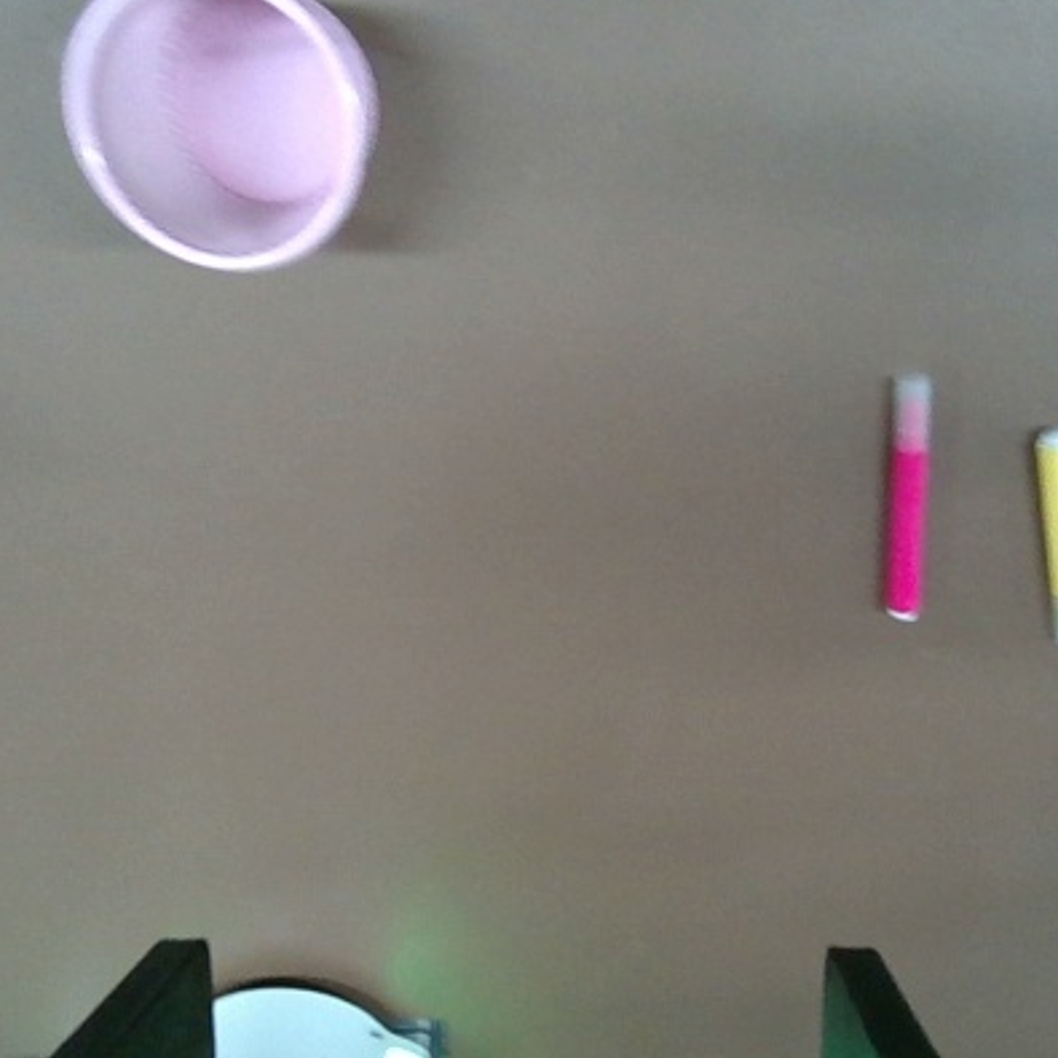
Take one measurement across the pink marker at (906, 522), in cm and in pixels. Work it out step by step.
Real size ≈ 12.9 cm
Endpoints: (902, 620), (913, 376)
Size in pixels = √((913 - 902)² + (620 - 376)²) = 244 px
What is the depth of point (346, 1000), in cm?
66.6
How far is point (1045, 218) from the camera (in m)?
0.461
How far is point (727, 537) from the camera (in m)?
0.528
